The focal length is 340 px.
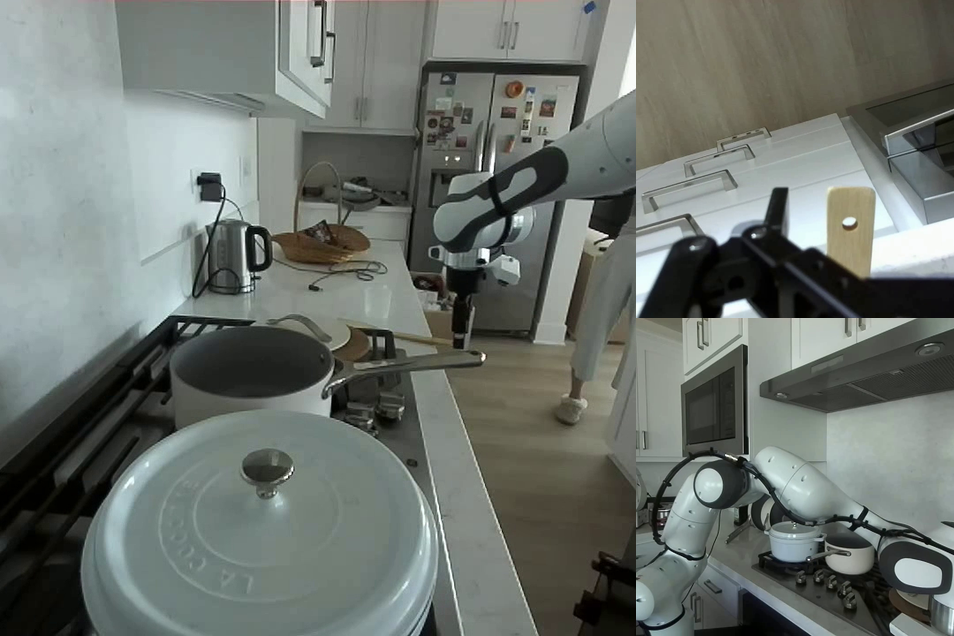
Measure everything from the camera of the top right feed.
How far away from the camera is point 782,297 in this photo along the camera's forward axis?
0.317 feet

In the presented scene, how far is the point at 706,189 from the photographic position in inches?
21.69

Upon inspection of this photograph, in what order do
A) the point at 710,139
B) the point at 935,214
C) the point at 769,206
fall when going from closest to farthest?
the point at 769,206 < the point at 935,214 < the point at 710,139

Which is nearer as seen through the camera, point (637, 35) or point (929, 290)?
point (929, 290)

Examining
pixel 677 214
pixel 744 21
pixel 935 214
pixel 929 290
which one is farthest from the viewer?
pixel 744 21

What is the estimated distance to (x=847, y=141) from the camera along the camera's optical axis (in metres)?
0.60

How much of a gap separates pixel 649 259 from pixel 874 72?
0.92 metres

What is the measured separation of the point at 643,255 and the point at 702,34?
2.893ft

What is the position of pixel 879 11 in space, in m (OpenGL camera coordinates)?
(0.263, 0.458, -1.040)

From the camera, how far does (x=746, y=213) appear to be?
40.7 cm

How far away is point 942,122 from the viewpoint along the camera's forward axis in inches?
15.46

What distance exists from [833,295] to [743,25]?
1108mm

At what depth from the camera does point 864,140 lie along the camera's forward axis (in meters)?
0.60

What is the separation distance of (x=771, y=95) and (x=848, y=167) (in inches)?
28.45

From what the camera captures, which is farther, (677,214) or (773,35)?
(773,35)

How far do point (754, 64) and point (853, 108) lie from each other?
38.7 cm

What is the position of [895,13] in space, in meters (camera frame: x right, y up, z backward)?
(0.312, 0.453, -1.038)

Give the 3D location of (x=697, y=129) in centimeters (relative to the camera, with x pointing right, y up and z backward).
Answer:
(-32.9, 10.0, -116.8)

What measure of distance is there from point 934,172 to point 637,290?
11.35 inches

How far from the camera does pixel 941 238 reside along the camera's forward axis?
202 mm

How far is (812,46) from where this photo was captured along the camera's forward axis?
3.544 ft

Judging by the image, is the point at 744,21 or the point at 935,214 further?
the point at 744,21

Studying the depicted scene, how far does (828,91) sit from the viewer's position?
1.11 m
